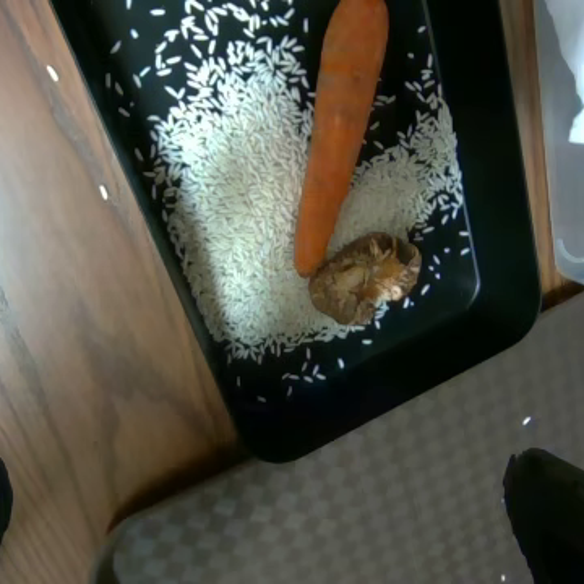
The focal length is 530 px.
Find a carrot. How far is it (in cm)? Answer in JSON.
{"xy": [359, 25], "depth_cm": 23.4}
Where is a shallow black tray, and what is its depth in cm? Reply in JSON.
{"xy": [459, 326], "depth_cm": 32.8}
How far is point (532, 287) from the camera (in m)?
0.299
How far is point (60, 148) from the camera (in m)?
0.237
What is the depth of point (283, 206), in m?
0.273
